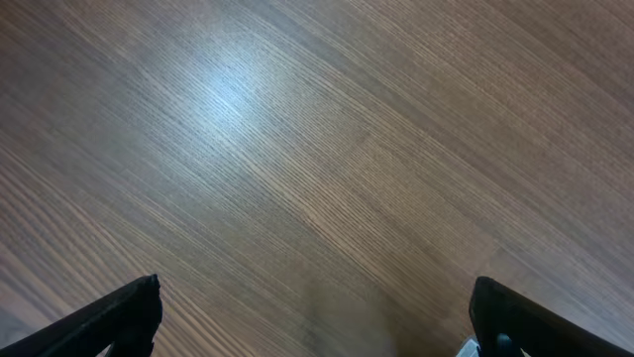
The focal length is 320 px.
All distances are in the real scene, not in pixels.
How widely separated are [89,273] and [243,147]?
0.179 m

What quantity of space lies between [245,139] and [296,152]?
0.050 meters

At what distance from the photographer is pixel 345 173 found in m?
0.304

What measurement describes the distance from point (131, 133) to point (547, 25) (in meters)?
0.420

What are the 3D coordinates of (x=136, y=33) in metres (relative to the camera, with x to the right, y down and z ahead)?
(-0.173, -0.139, 0.303)

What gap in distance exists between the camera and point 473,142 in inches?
12.23

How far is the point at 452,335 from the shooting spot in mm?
299

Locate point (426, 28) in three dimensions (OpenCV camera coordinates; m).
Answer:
(0.107, -0.149, 0.315)

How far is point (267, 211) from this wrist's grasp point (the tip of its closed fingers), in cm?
20.8

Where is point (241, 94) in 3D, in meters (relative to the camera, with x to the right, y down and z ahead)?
(-0.073, -0.080, 0.303)

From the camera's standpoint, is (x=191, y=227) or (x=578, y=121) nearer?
(x=191, y=227)

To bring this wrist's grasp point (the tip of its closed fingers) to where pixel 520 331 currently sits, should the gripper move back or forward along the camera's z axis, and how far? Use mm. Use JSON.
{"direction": "back", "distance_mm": 23}

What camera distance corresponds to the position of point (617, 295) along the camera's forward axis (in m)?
0.308

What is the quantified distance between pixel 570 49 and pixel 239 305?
0.409 meters

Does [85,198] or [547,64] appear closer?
[85,198]

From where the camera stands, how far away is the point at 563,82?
31.8 centimetres

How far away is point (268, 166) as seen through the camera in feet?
0.986

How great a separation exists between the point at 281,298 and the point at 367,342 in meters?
0.088

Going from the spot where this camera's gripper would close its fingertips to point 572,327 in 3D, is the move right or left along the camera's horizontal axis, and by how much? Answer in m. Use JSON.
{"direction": "right", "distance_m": 0.052}

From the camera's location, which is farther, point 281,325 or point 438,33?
point 438,33

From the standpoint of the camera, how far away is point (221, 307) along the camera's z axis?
0.291m

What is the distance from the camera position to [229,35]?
1.007 feet

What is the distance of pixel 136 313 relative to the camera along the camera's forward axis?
0.083 meters

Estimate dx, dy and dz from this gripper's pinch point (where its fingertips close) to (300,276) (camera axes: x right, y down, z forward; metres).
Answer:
(-0.015, 0.055, 0.201)

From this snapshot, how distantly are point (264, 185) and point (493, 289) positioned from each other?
237 millimetres
